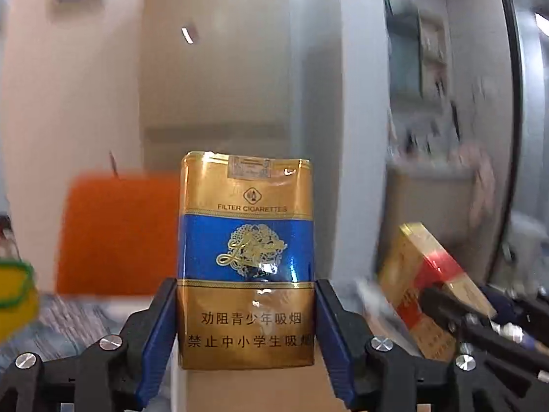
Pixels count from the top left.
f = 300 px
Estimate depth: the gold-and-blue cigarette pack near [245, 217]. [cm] I'd estimate 11.5 centimetres.
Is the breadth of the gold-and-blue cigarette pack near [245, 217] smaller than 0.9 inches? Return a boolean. False
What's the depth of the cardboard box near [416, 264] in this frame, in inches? The camera is 6.8 inches from the cardboard box near [416, 264].
